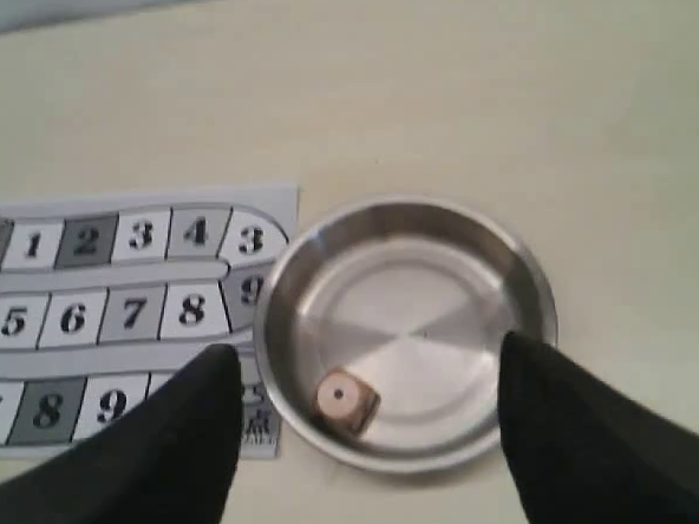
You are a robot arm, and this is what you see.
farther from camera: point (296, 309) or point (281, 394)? point (296, 309)
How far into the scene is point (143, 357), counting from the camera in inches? 16.1
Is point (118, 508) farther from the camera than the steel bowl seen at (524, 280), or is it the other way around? steel bowl seen at (524, 280)
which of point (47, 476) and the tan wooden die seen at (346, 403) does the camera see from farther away tan wooden die seen at (346, 403)
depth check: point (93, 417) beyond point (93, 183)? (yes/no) no
